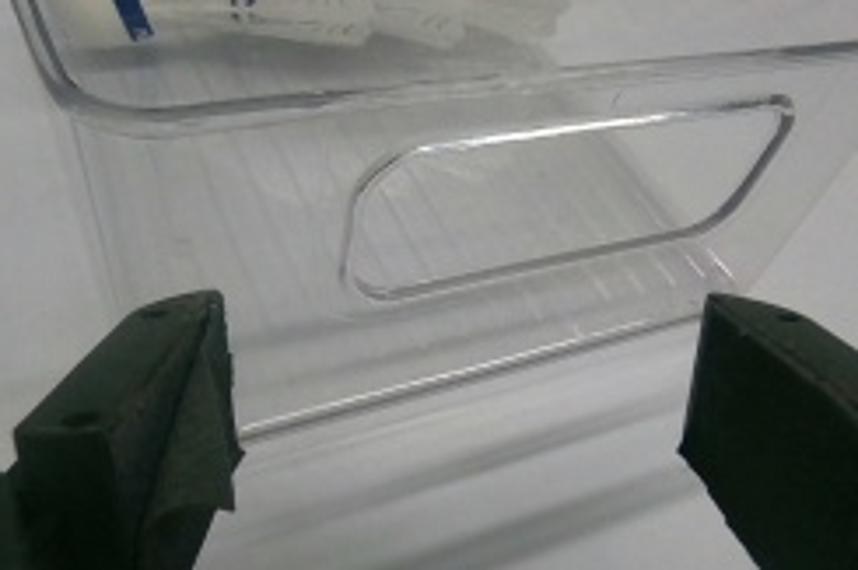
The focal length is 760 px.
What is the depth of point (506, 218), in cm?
20.3
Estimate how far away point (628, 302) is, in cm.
19.3
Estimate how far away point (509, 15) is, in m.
0.267
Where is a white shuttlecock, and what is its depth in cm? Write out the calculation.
Location: (323, 12)
Edge pixels: (64, 10), (372, 10)
Apparent span = 372 - 64 = 308 px
Actual span ≈ 9.3 cm
Distance from the camera = focal length · actual span / apparent span = 760 · 9.3 / 308 = 22.9 cm
